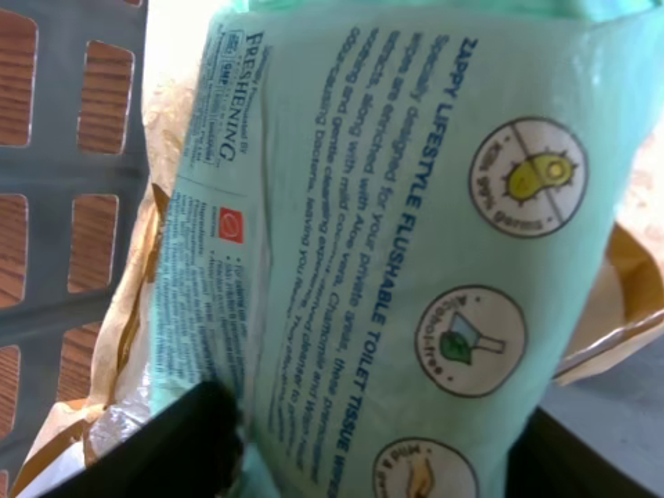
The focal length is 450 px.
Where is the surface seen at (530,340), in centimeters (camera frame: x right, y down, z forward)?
(2.7, 1.2, 5.9)

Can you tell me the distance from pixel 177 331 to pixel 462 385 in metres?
0.056

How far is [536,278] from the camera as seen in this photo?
0.189 feet

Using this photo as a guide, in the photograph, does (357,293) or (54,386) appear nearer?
(357,293)

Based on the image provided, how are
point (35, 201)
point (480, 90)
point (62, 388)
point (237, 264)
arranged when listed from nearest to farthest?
point (480, 90)
point (237, 264)
point (35, 201)
point (62, 388)

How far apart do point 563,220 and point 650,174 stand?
3.7 centimetres

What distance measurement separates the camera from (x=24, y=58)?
0.306ft

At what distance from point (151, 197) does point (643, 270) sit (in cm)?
11.4

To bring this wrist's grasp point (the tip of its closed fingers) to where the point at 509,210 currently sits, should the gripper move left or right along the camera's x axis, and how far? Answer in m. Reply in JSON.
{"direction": "right", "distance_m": 0.020}

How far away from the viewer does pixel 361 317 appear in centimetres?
6.5

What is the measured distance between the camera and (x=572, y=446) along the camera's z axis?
6.2cm

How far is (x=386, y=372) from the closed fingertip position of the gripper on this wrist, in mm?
35

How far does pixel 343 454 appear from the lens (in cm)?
6.8

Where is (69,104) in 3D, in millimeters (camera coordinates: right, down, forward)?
(-59, -33, 103)

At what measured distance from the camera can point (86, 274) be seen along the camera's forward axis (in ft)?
0.392

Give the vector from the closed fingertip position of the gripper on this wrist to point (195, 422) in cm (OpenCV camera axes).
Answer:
(-2.5, -0.6, -2.1)

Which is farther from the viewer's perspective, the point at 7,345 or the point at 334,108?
the point at 7,345

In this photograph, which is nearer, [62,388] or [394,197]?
[394,197]

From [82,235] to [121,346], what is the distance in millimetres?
31

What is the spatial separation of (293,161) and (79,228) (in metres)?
0.072

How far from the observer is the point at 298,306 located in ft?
0.233

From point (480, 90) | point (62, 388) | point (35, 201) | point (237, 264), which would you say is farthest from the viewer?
point (62, 388)

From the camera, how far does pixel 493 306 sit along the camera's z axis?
59 mm

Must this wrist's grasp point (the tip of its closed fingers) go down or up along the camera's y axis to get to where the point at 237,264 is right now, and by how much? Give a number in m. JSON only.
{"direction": "up", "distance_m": 0.031}

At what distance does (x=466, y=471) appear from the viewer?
0.209 ft

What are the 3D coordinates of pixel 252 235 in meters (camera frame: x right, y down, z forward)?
(-0.014, -0.002, 0.078)
